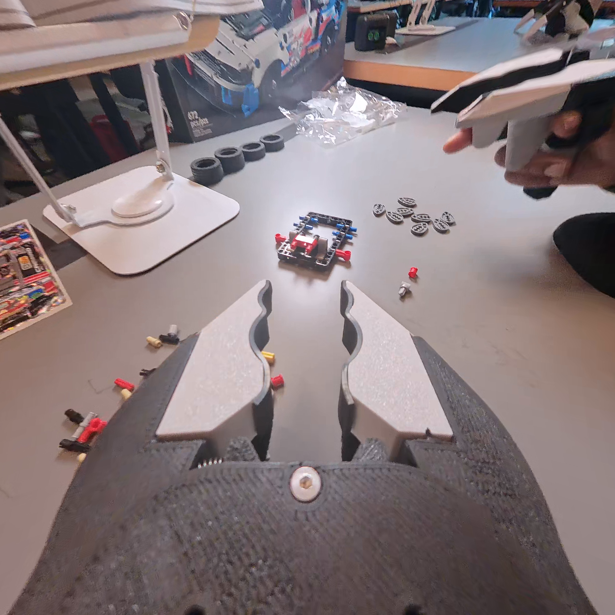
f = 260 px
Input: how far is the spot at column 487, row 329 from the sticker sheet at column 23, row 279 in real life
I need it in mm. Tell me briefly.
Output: It's about 444 mm.
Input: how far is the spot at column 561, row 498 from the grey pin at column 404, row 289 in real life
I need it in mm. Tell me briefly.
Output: It's about 163 mm.
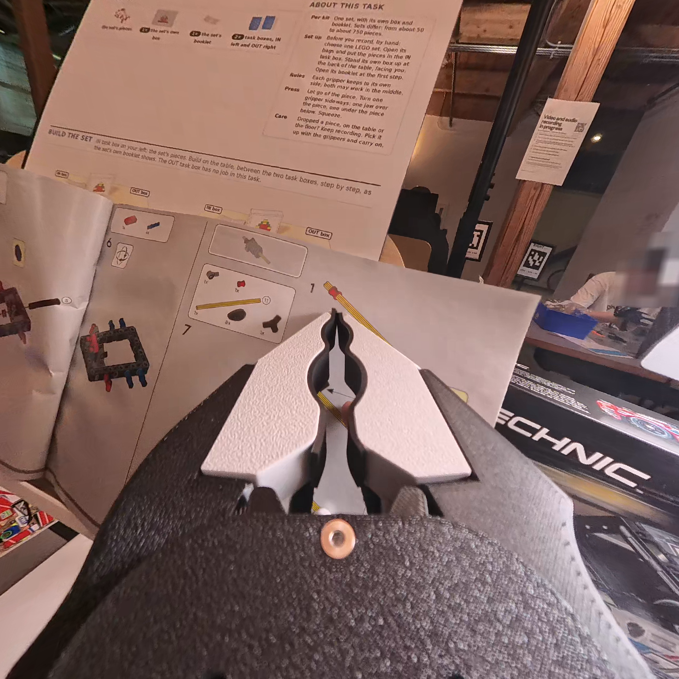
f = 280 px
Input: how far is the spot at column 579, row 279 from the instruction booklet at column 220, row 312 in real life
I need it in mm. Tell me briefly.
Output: It's about 5210 mm.
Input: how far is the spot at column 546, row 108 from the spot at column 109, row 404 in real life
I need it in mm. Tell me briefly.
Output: It's about 2577 mm.
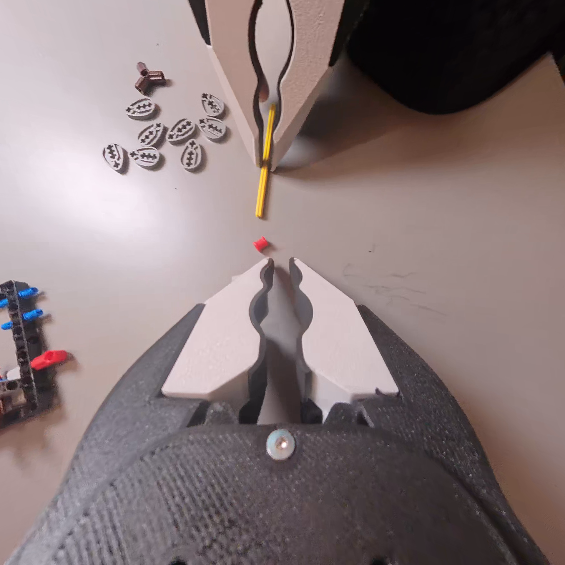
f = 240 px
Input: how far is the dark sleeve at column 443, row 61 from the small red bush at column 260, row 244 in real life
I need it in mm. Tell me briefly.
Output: It's about 169 mm.
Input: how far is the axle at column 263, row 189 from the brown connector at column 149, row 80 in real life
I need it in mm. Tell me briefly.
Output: It's about 128 mm.
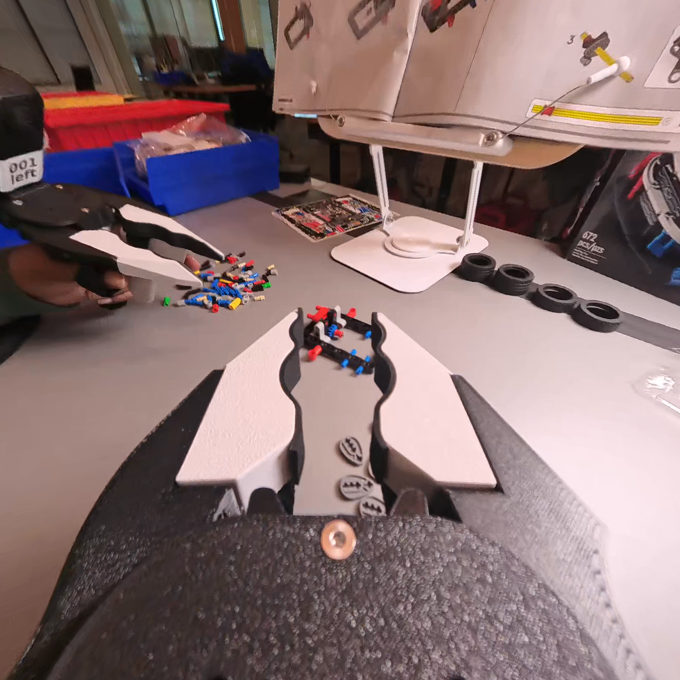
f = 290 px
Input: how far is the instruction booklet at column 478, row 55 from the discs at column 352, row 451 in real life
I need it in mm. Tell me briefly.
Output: It's about 357 mm.
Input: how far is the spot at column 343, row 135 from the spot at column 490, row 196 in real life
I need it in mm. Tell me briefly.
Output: It's about 1927 mm.
